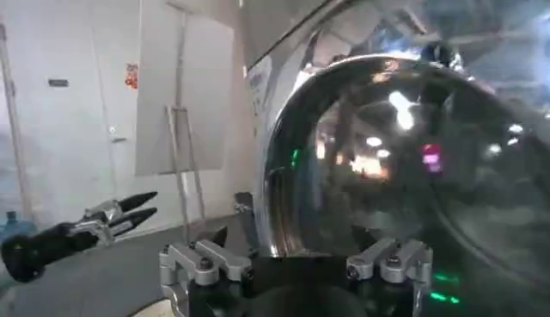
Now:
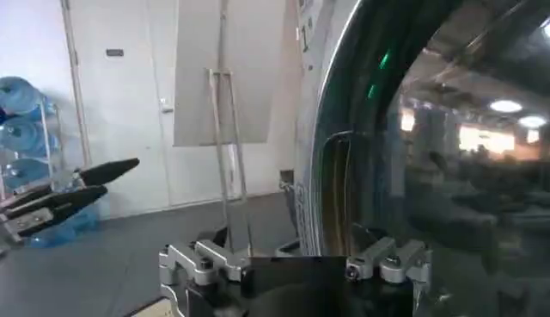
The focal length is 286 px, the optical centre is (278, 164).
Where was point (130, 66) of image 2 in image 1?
[75, 96]
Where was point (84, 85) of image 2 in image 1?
[22, 116]
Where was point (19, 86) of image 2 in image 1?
out of view
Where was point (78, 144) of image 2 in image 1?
[15, 178]
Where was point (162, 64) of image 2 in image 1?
[111, 94]
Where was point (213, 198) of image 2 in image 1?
[166, 225]
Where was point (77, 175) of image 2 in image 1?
[117, 204]
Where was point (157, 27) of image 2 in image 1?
[105, 59]
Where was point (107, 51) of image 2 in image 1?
[50, 81]
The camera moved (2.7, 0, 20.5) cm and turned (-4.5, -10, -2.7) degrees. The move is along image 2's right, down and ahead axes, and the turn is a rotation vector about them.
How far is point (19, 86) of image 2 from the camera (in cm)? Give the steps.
In image 1: out of view, so can't triangulate
Depth: about 263.4 cm
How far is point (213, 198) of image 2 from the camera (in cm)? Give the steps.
In image 1: (166, 225)
Lens distortion: small
With the camera's turn undone = (166, 225) rotated by (4.5, 10, 2.7) degrees = (219, 195)
Shift in x = 219 - 213 = 6 px, too small to triangulate
Depth: about 333.5 cm
